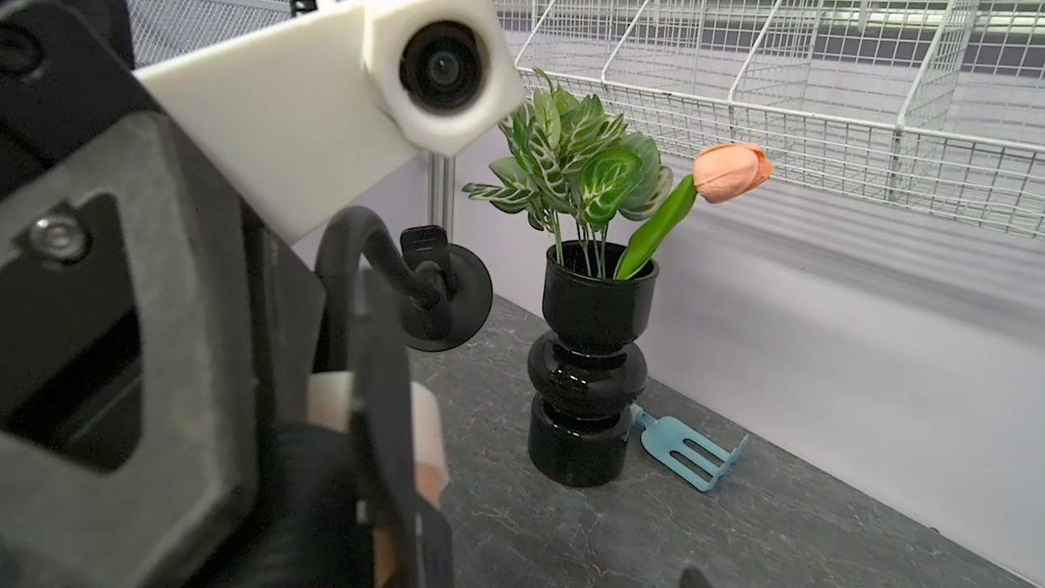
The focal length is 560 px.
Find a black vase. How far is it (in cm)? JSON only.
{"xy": [587, 360], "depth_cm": 45.8}
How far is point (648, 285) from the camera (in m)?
0.437
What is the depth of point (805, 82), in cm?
50.9
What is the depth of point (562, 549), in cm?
42.9
